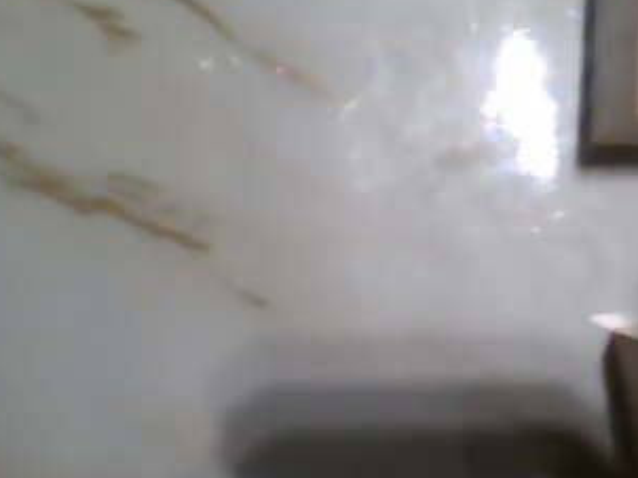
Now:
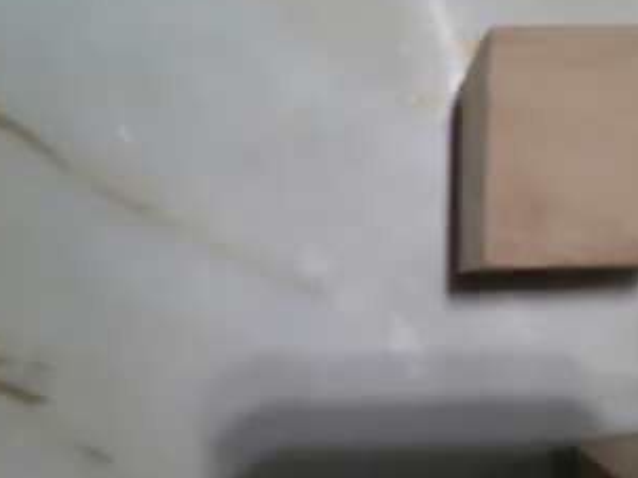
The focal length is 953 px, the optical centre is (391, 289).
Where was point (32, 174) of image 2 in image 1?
[197, 40]
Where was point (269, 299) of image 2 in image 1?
[409, 164]
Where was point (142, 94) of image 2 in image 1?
out of view
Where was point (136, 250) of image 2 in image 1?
[289, 114]
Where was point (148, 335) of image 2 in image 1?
[298, 193]
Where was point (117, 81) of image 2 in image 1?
out of view
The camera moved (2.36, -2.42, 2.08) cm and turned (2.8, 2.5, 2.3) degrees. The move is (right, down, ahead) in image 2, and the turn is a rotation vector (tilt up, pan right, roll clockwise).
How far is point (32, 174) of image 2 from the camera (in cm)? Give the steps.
Same point in image 1: (197, 40)
Lens distortion: small
Corrected for the turn = (197, 40) rotated by (-2.8, -2.5, -2.3) degrees = (147, 96)
Shift in x = 147 − 32 = 115 px
Pixels from centre = 147 − 391 = -244 px
Depth = (focal length × move right − pixels from centre × move ahead) / shift = (953 × 2.36 − (-244) × 2.08) / 115 = (2249.08 − (-507.52)) / 115 = 2756.6 / 115 = 24.0 cm
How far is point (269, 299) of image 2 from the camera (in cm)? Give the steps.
Same point in image 1: (409, 164)
Lens distortion: small
Corrected for the turn = (409, 164) rotated by (-2.8, -2.5, -2.3) degrees = (363, 211)
Shift in x = 363 − 269 = 94 px
Pixels from centre = 363 − 391 = -28 px
Depth = (focal length × move right − pixels from centre × move ahead) / shift = (953 × 2.36 − (-28) × 2.08) / 94 = (2249.08 − (-58.24)) / 94 = 2307.32 / 94 = 24.5 cm
